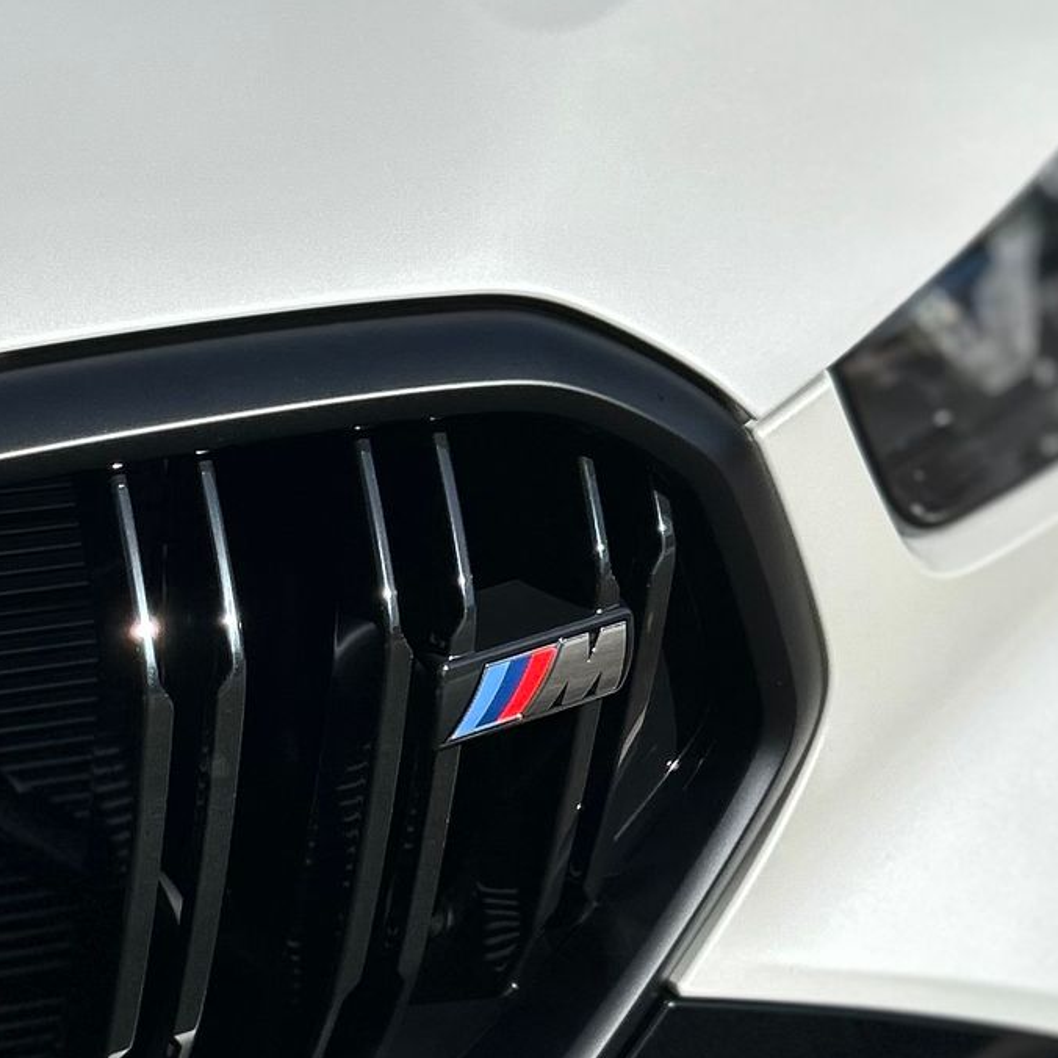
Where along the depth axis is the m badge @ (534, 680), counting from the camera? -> 187.0 centimetres
